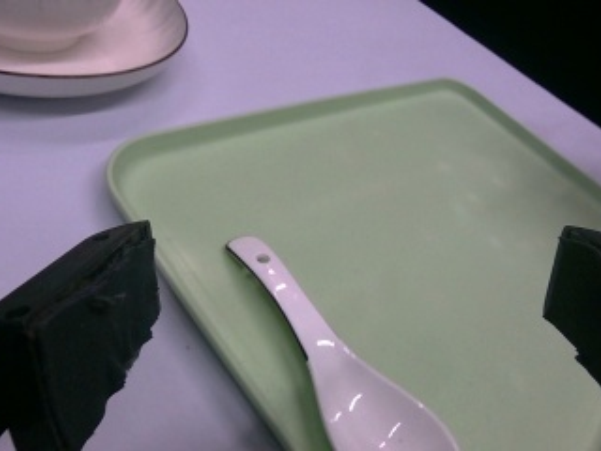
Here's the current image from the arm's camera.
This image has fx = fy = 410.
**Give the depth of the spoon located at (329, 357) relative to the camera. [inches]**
Approx. 6.6 in.

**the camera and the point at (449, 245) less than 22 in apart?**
Yes.

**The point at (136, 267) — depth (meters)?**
Approx. 0.079 m.

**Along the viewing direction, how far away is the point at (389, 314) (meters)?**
Approx. 0.206 m.

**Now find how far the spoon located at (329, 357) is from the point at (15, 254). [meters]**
Approx. 0.135 m.

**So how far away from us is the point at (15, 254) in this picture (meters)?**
Approx. 0.169 m.

